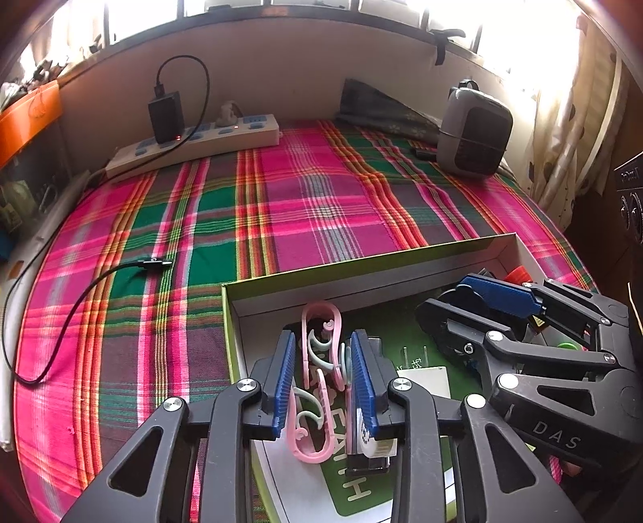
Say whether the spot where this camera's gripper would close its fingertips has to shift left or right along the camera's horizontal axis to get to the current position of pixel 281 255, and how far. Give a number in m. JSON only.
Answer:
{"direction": "left", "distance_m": 0.028}

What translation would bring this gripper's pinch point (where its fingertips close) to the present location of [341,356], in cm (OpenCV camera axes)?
(1.1, 0.8, -0.8)

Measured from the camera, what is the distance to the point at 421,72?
0.317m

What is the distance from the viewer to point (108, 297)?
14.1 cm

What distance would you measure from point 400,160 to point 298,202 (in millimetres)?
179

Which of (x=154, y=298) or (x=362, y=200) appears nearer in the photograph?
(x=154, y=298)

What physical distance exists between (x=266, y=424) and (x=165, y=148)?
0.334 metres

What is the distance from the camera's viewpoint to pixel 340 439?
0.350 ft

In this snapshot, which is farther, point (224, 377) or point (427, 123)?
point (427, 123)

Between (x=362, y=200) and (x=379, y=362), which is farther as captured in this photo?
(x=362, y=200)

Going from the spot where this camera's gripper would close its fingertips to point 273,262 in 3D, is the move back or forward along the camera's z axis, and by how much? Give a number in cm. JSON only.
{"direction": "forward", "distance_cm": 4.4}

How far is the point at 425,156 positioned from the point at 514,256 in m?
0.213

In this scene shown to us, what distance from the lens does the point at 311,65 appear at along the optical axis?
0.292 meters

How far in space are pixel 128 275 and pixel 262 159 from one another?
0.195 m

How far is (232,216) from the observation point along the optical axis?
201 mm

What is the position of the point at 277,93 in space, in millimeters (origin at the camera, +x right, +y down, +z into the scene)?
(-71, -291, 320)

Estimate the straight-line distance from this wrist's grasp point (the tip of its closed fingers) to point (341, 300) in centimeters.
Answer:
3.2

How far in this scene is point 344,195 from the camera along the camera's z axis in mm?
232

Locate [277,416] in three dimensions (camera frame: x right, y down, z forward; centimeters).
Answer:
(-1.4, 4.5, 6.8)

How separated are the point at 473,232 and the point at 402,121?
25.4 centimetres

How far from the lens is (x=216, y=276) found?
16.3 cm

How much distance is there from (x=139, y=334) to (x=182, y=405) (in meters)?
0.102

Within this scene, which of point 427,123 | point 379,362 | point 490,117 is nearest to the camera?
point 379,362

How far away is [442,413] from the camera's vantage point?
0.064 meters

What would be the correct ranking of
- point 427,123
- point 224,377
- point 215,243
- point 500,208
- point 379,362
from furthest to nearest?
point 427,123 → point 500,208 → point 215,243 → point 224,377 → point 379,362

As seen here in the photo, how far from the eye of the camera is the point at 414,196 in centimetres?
24.7

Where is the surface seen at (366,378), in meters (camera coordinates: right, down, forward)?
(0.016, 0.037, 0.080)
